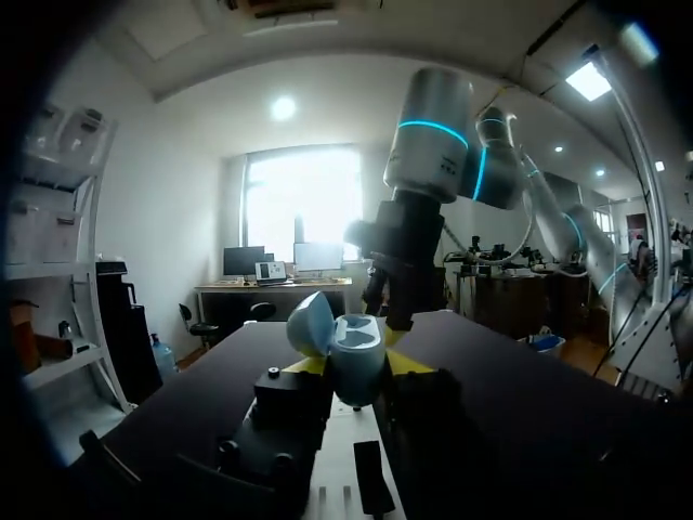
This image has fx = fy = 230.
[request] I'd like the distance from the camera to the point at column 201, row 260.
Options: 15 feet | 10 feet | 7 feet | 5 feet
[reply] 7 feet
[request] I'd like the distance from the camera to the point at column 246, row 158.
Options: 9 feet | 16 feet
[reply] 9 feet
[request] I'd like the distance from the camera to the point at column 219, row 172.
Options: 8 feet | 20 feet | 13 feet
[reply] 8 feet
[request] I'd like the distance from the camera to the point at column 286, row 251.
Options: 9 feet | 13 feet
[reply] 9 feet
[request] I'd like the distance from the camera to the point at column 266, row 185.
Options: 3 feet | 14 feet | 9 feet | 5 feet
[reply] 9 feet
[request] For the log: distance between the point at column 201, row 260 and the point at column 219, row 172?
Options: 2 feet | 4 feet
[reply] 4 feet
